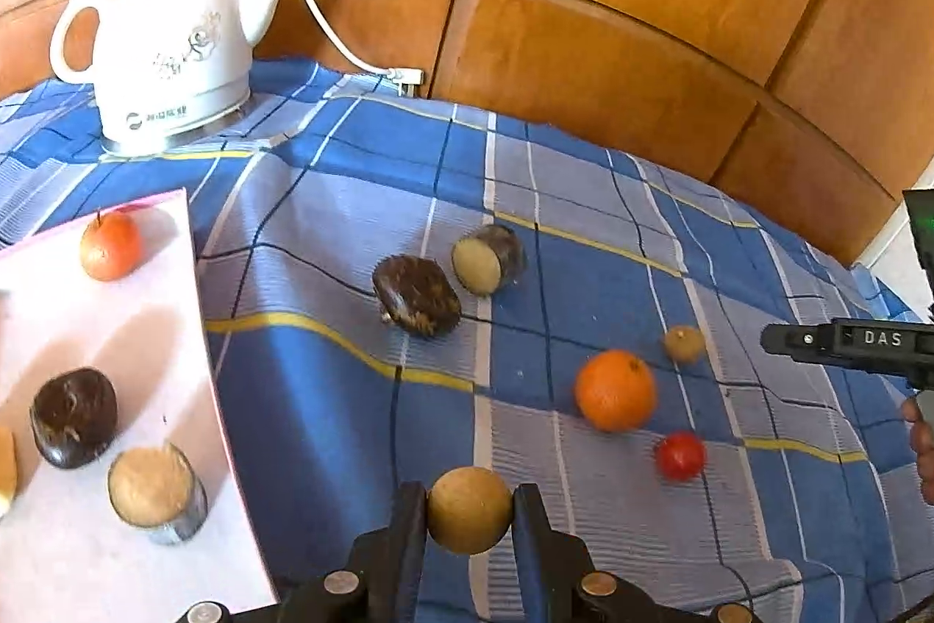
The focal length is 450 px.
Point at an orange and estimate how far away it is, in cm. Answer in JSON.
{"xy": [615, 384], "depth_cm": 20.9}
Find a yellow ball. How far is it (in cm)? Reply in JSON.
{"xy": [468, 510], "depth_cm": 11.2}
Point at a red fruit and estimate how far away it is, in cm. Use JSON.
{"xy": [680, 457], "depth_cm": 21.1}
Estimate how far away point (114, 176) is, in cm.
24.6
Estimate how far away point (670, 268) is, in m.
0.344
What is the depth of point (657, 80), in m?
0.415
